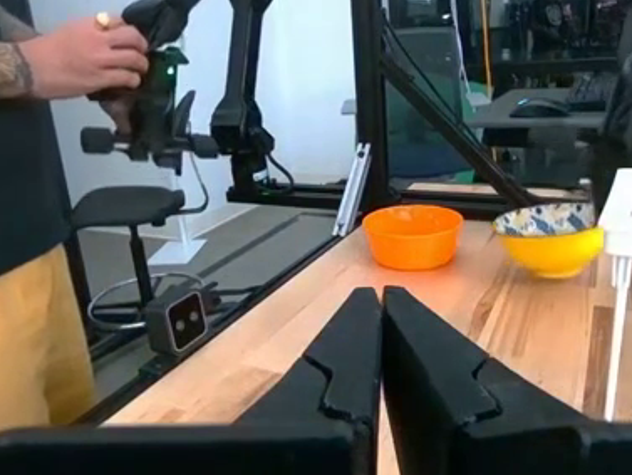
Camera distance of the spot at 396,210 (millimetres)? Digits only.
695
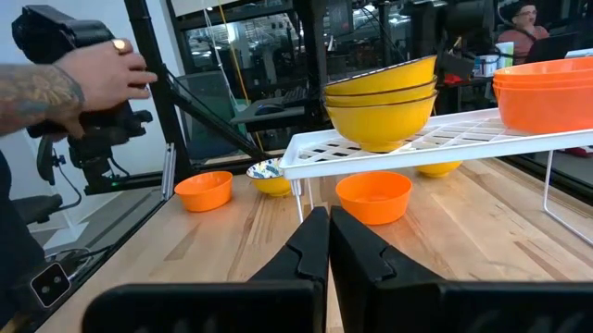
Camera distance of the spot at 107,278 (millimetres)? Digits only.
429
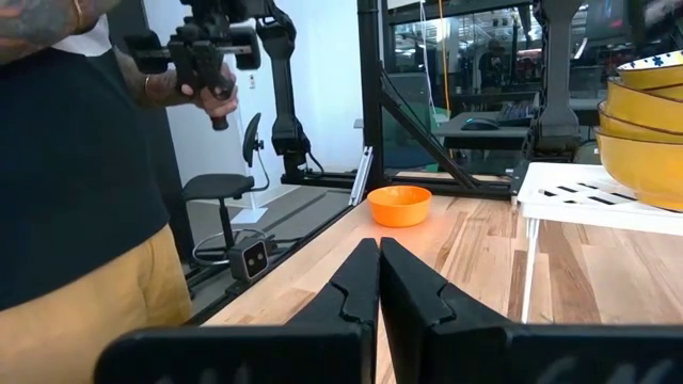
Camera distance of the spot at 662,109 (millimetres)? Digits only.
233
